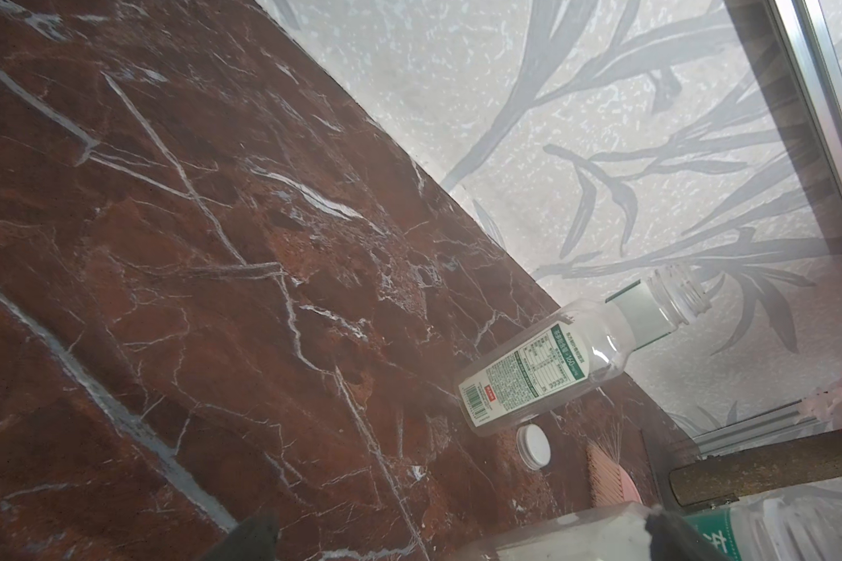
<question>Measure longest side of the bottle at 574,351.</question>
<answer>Around 7.8 inches, longest side.</answer>
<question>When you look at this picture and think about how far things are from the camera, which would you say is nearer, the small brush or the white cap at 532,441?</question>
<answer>That would be the white cap.</answer>
